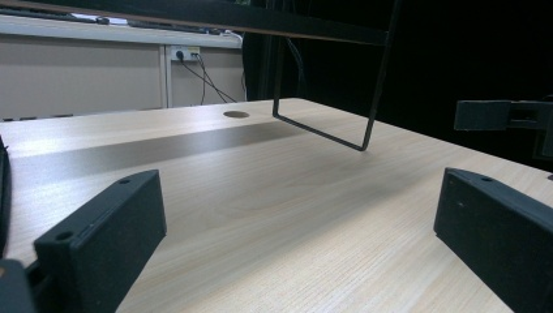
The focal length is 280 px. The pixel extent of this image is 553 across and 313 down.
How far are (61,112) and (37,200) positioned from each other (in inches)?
57.14

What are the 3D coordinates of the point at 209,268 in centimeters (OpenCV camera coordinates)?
(-4.5, 7.4, 18.9)

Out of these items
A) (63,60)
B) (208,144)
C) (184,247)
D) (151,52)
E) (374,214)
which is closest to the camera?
(184,247)

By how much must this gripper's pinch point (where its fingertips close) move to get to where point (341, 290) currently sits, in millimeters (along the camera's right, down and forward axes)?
(32, 79, 70)

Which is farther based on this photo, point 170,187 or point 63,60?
point 63,60

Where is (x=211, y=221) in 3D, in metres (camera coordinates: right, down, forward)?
(-0.054, 0.054, 0.237)

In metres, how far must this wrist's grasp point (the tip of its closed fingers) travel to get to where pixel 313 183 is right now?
0.213

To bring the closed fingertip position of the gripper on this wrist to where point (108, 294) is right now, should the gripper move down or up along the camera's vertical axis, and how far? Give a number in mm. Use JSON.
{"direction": "down", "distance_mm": 25}

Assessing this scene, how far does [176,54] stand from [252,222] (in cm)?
162.3

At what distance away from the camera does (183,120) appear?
0.495m

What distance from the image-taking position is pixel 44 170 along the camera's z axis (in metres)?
0.286

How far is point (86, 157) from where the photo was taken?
1.058 feet

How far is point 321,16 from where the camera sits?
138.5cm

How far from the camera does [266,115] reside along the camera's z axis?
1.936ft

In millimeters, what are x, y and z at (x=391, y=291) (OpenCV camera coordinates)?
(76, 89, 187)

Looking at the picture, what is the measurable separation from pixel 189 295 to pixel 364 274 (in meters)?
0.118

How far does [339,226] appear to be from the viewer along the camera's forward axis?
250 millimetres

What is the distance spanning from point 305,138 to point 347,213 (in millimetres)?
221

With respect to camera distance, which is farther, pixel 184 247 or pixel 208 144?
pixel 208 144

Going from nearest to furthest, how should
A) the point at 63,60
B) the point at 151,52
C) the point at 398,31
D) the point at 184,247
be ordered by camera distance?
1. the point at 184,247
2. the point at 398,31
3. the point at 63,60
4. the point at 151,52

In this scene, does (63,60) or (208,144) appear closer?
(208,144)

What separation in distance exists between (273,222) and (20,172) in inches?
10.04

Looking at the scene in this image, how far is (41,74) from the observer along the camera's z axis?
4.204 feet

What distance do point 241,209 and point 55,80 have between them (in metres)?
1.522

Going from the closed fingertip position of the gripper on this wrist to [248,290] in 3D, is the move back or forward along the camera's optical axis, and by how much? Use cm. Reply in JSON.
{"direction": "forward", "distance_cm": 6.2}

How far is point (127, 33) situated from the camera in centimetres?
141.2

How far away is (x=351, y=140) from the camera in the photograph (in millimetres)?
491
